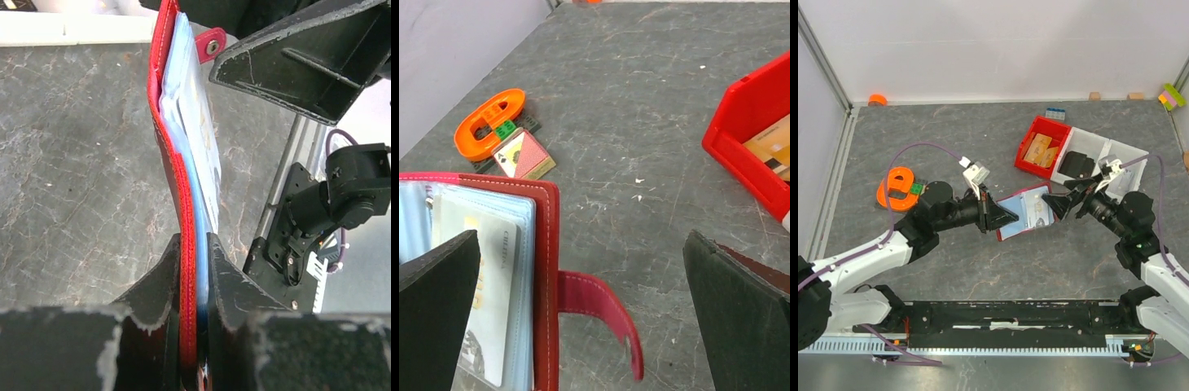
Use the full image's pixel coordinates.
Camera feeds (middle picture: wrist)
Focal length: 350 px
Is the target, the credit cards at pixel (x=490, y=301), left or right of where the fingers are?
Answer:
Left
Estimate the camera's range to the red strap at pixel (x=600, y=304).
Answer:
~0.150 m
Estimate how far from the lens the credit cards at pixel (x=490, y=301) is.
Answer:
~0.163 m
